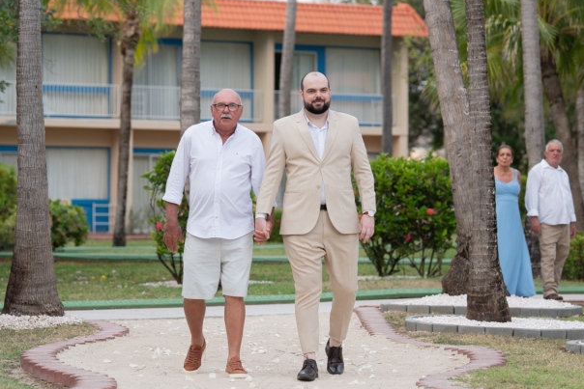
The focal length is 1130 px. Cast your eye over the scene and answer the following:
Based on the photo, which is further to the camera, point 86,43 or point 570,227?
point 86,43

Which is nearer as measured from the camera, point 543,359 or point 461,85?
point 543,359

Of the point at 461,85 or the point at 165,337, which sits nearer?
the point at 165,337

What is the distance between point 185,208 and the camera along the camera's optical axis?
49.4 feet

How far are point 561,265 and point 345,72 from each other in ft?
73.7

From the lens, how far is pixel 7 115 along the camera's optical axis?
31.3 metres

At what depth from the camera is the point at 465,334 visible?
1004 cm

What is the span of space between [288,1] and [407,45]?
7.18 metres

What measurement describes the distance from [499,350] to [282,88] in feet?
64.3

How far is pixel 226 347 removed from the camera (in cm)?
933

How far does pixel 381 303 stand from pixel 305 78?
19.0 feet

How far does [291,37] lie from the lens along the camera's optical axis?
1092 inches

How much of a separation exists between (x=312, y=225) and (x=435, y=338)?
8.46 ft

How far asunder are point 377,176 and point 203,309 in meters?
8.80

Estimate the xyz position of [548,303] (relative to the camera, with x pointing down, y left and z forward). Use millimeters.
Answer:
(1175, -2761, 12205)

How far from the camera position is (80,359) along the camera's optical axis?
27.4 ft

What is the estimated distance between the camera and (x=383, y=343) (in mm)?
9558

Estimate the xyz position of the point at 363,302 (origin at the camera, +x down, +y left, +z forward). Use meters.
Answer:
(1.29, -0.85, 13.50)

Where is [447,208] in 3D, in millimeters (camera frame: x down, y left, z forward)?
(210, -2246, 16421)

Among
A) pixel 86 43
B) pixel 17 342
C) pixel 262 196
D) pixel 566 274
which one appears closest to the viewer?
pixel 262 196

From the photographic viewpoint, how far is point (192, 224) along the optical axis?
7857 millimetres

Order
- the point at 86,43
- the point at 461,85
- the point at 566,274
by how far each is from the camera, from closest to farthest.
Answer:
1. the point at 461,85
2. the point at 566,274
3. the point at 86,43

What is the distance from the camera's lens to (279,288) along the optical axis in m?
15.6
